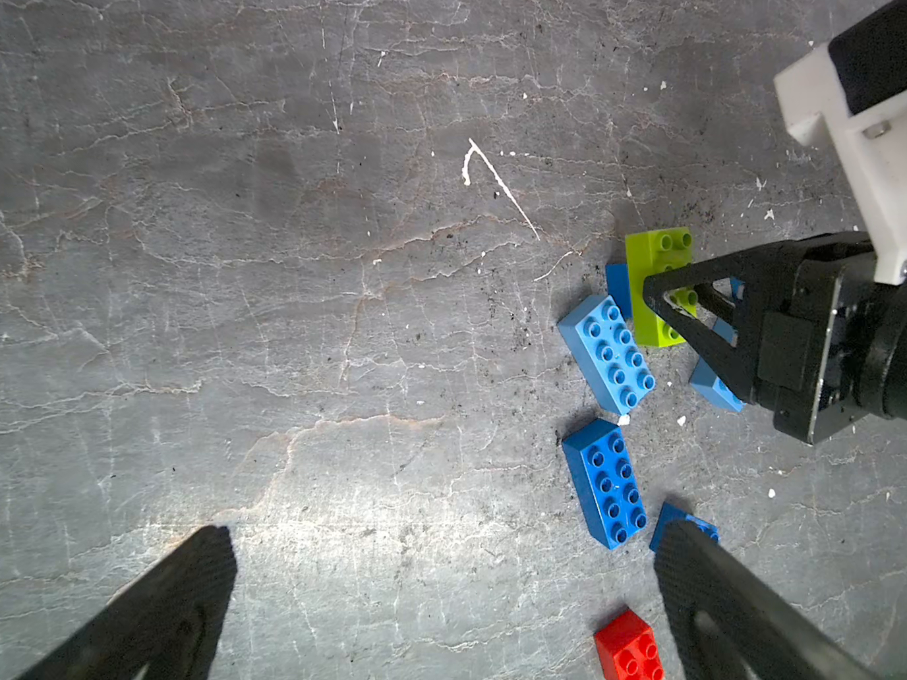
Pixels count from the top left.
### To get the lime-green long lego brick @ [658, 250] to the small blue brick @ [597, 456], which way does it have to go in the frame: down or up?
down

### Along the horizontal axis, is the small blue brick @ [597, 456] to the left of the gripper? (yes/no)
no

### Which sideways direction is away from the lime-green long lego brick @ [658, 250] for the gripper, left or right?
left

